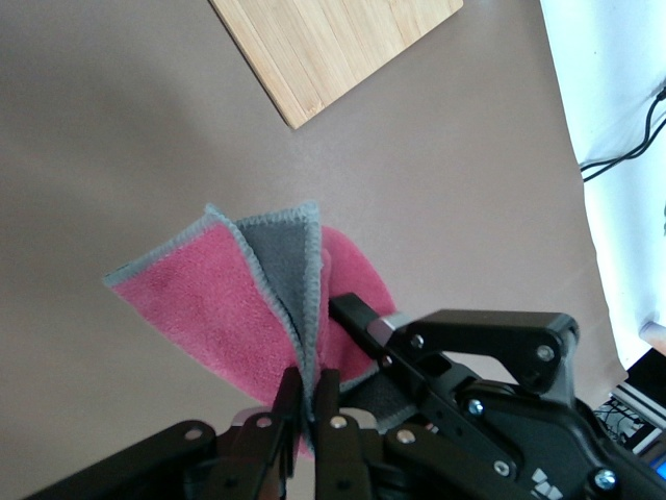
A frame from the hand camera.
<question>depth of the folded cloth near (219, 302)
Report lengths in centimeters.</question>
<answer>It's roughly 16.4 centimeters from the lens.</answer>
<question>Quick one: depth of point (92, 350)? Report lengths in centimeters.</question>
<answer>Looks like 44.1 centimeters.</answer>
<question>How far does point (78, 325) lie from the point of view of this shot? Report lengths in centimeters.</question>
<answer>About 42.5 centimeters from the camera.</answer>
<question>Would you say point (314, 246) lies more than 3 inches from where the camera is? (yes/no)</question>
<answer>yes</answer>
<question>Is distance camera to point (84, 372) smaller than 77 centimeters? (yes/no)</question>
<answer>yes</answer>
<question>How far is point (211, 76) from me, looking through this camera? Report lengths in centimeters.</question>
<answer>Looks like 38.5 centimeters.</answer>
